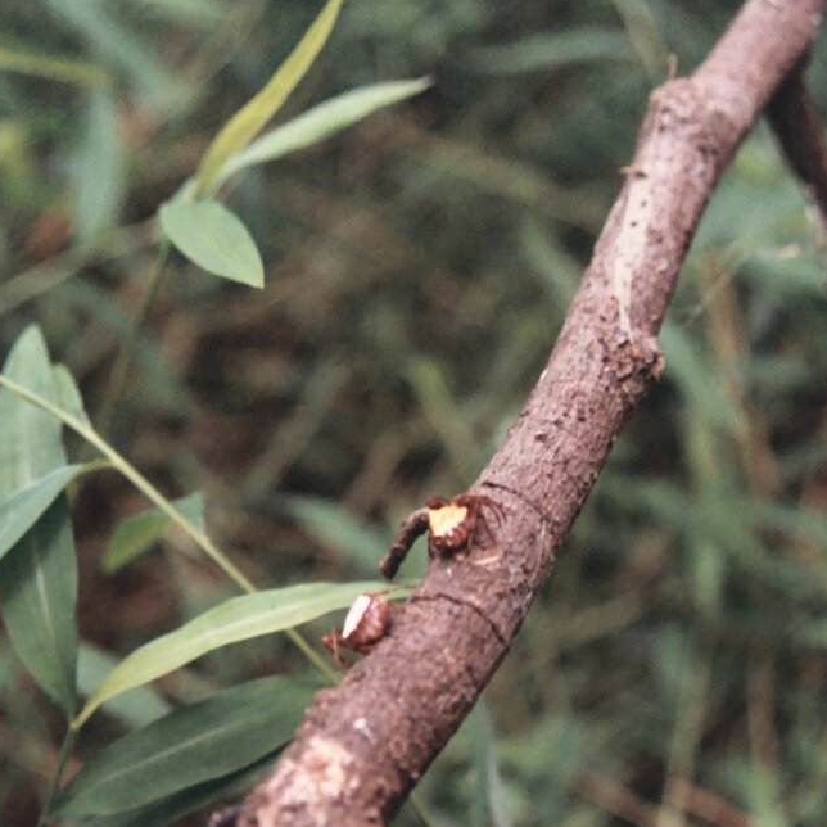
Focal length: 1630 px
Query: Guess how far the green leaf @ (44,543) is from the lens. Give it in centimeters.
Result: About 30.0 cm.
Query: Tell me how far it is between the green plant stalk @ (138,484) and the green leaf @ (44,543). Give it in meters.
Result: Looks like 0.029 m.
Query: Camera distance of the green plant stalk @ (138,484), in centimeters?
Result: Roughly 28.3 cm.
